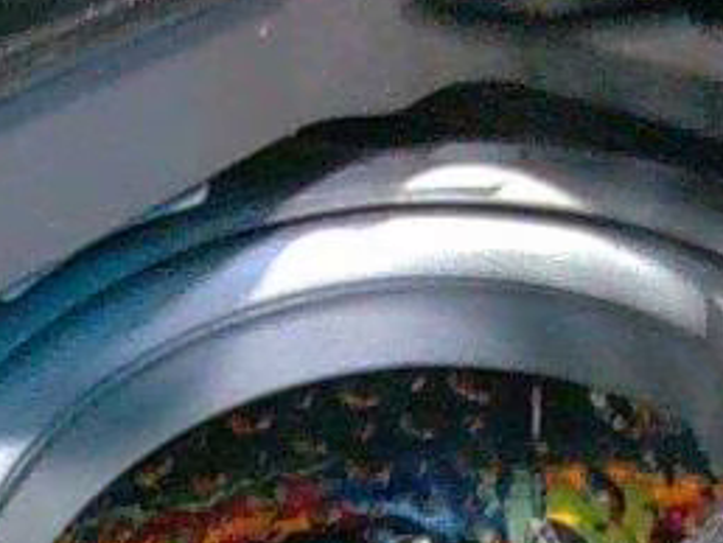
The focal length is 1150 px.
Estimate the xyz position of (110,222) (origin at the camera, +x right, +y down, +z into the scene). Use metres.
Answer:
(-0.100, -0.019, 0.459)

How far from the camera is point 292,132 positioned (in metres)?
0.51

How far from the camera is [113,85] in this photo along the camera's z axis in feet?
1.41

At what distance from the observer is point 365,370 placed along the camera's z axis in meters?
0.59

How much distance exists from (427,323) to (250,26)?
0.18m

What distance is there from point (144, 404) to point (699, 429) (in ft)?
0.86

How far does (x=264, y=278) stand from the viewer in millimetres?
552

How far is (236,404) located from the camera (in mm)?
567

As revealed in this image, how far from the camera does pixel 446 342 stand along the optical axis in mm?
582

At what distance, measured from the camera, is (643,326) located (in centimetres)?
54.7

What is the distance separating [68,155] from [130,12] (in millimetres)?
59

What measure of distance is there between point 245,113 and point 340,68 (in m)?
0.05

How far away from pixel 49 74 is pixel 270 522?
301 mm

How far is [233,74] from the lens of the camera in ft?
1.55

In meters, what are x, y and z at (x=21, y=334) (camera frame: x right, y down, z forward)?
(-0.140, 0.026, 0.468)

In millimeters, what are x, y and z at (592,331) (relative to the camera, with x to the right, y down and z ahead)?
(113, 30, 563)

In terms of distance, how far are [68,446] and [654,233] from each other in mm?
284

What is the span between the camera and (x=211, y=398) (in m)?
0.56
